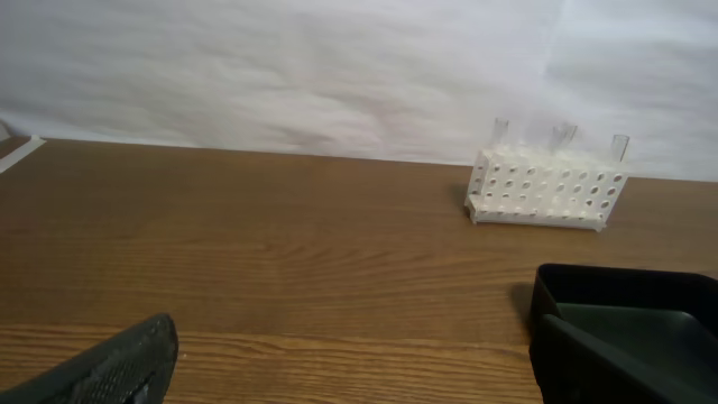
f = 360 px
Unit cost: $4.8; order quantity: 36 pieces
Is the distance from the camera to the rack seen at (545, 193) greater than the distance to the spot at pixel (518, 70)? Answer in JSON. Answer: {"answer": false}
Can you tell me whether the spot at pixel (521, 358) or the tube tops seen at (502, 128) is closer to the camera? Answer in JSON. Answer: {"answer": "spot at pixel (521, 358)"}
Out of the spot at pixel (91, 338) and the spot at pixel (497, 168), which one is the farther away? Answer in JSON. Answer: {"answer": "spot at pixel (497, 168)"}
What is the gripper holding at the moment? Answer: Nothing
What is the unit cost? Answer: The unit cost is $4.8.
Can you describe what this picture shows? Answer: A brown wood-grain table holds a white rack with clear tubes and a black tray, with a white sheet behind and two dark gripper fingers at the bottom edge.
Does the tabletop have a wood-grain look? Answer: Yes, the tabletop has a brown wood-grain look.
